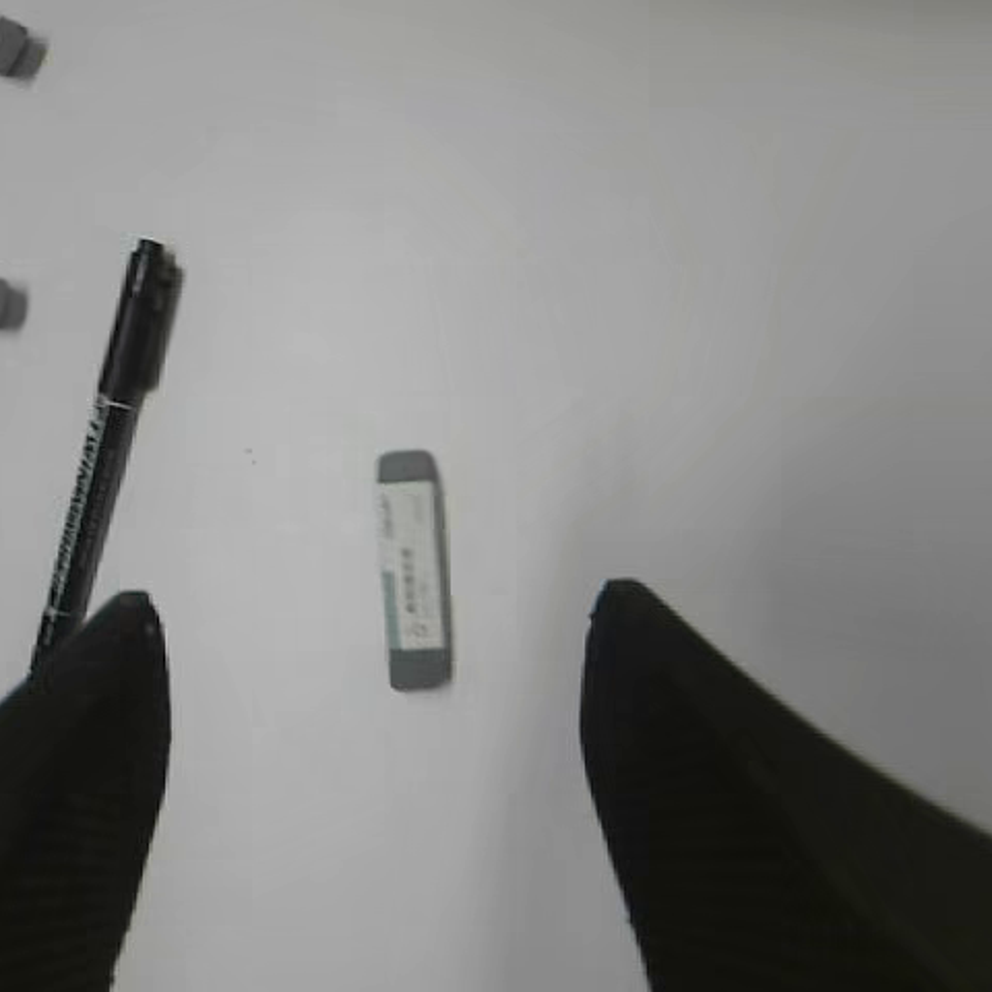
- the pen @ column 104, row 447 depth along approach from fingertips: 16.8 centimeters
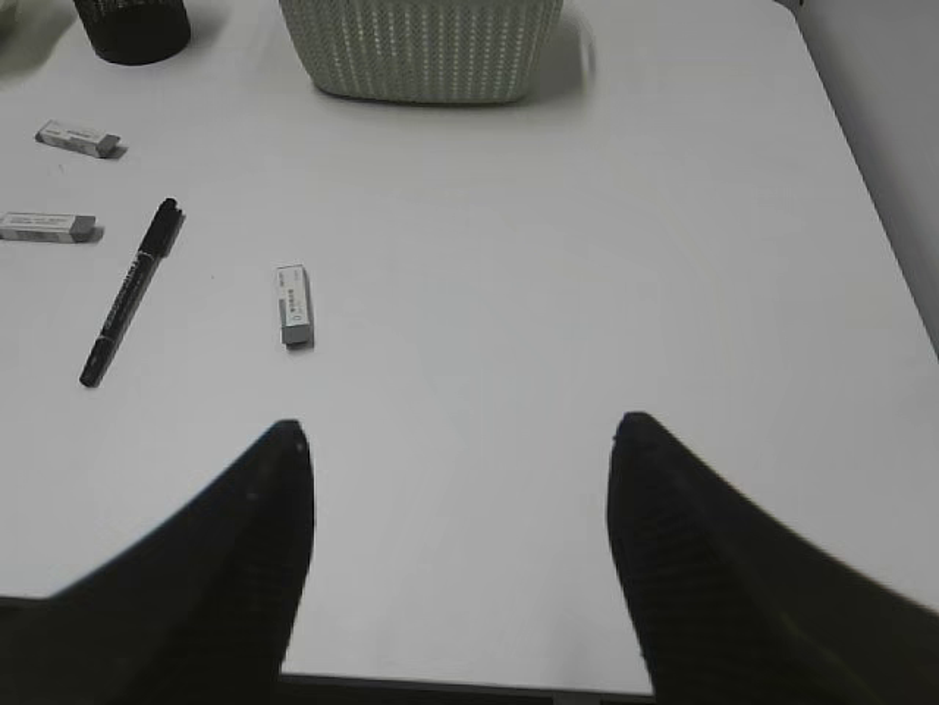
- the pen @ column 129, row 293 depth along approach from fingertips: 29.3 centimeters
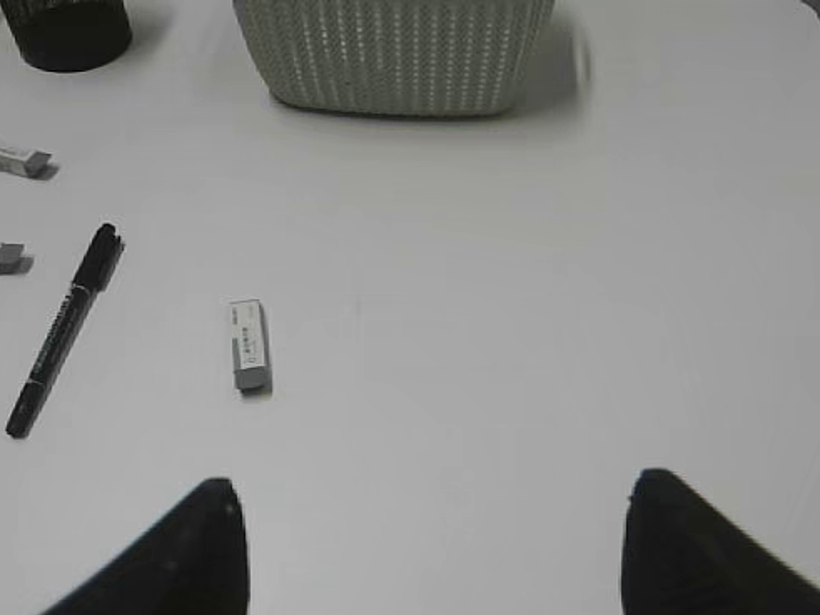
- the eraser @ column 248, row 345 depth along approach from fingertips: 28.3 centimeters
